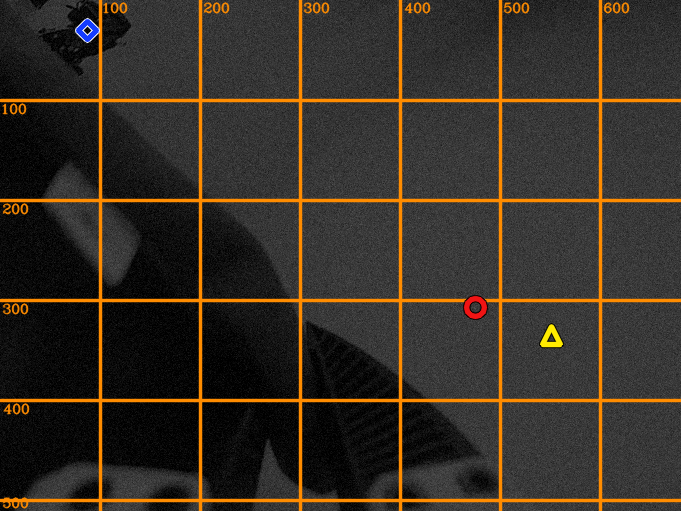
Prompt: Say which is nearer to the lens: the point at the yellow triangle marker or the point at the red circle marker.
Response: The point at the yellow triangle marker, I think.

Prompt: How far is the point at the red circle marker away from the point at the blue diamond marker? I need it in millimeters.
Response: About 773 mm apart.

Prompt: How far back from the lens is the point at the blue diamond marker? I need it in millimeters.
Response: Roughly 821 mm.

